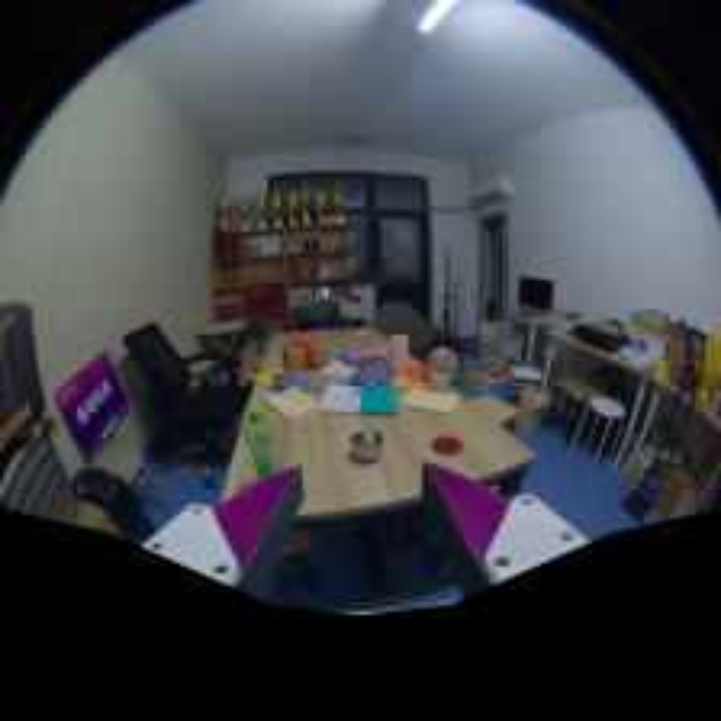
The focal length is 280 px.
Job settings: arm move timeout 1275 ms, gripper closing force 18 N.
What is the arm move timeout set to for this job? 1275 ms
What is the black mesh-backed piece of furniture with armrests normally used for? Sitting on
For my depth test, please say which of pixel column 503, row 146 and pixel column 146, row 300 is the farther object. Pixel column 503, row 146
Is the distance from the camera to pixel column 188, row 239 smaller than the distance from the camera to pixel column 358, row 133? Yes
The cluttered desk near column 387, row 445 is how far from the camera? 0.76 m
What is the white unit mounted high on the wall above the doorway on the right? An air conditioner
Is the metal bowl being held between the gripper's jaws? No, the metal bowl is sitting on the table.
